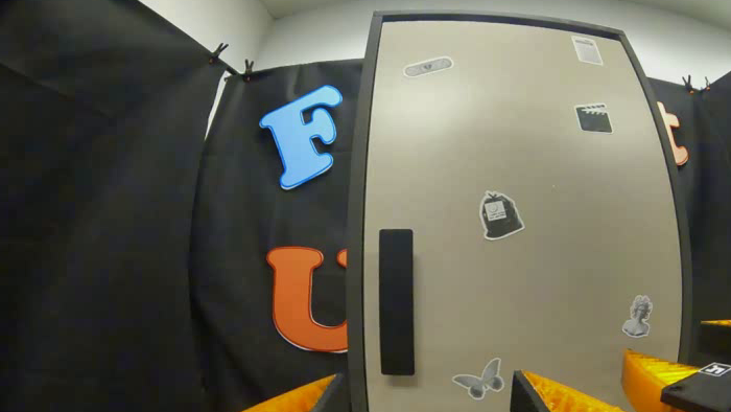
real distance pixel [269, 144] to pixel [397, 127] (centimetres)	67.9
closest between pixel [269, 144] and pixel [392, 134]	pixel [392, 134]
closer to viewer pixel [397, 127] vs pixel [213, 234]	pixel [397, 127]
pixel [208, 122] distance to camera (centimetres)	92.4
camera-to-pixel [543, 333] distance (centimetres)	25.3
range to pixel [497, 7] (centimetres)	131.8
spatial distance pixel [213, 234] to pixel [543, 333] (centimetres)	81.7
